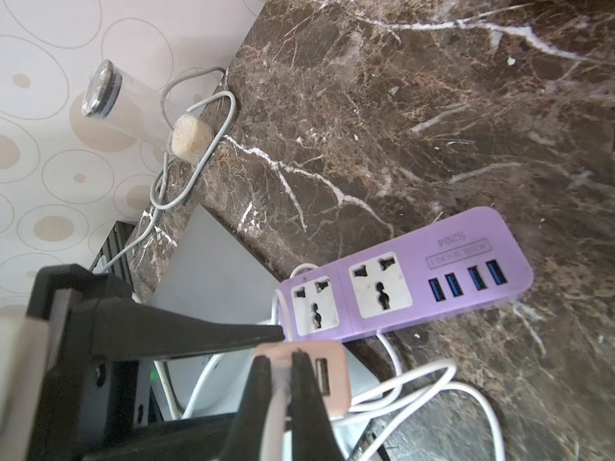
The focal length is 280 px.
Q: Estimate the camera's range to the purple power strip.
A: 6.4 in
Q: How big is the purple power strip along its longest side?
A: 5.8 in
